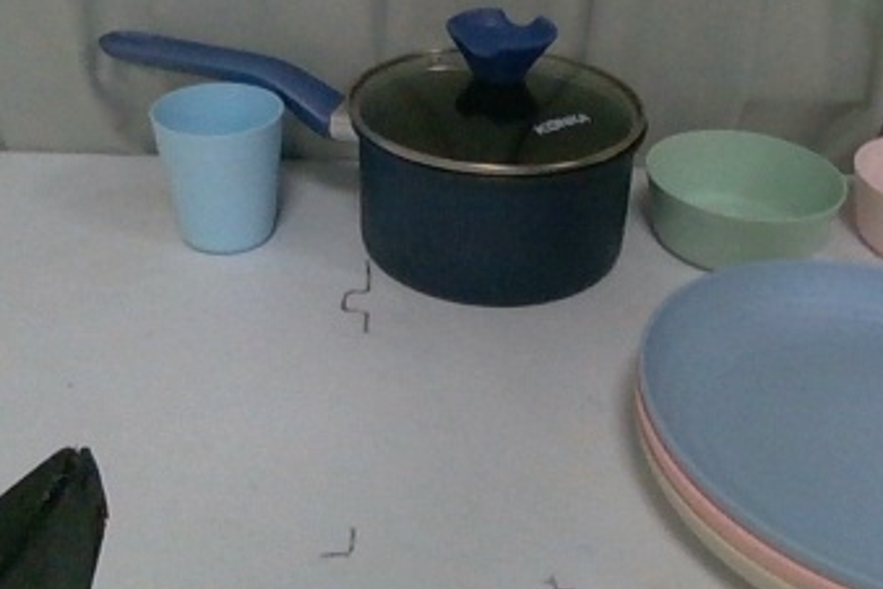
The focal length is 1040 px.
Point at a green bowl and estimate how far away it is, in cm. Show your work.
Location: (738, 173)
Edge pixels: (649, 204), (844, 189)
Size in pixels = √((844 − 649)² + (204 − 189)²) = 196 px
Real size ≈ 11.6 cm
Depth = focal length × real size / size in pixels = 1040 × 11.6 / 196 = 61.6 cm
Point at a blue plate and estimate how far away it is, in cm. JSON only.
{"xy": [824, 394], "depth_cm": 50.0}
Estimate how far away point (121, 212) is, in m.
0.665
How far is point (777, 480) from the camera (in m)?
0.449
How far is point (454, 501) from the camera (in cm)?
44.7
